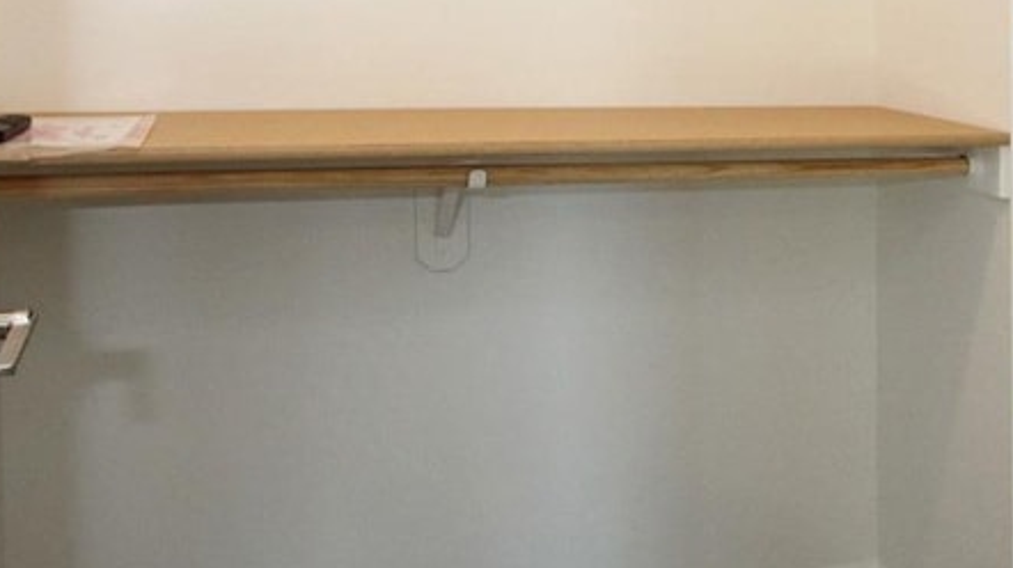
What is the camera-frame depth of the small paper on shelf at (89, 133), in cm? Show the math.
Edges: (26, 134), (149, 132)
Physical size parallel to the image plane ~ 18.5 cm
Size in the image = sqrt((149 - 26)**2 + (134 - 132)**2) = 123 px
Focal length ~ 1130 px
Depth = focal length * physical size / size in the image = 1130 * 18.5 / 123 = 170.0 cm
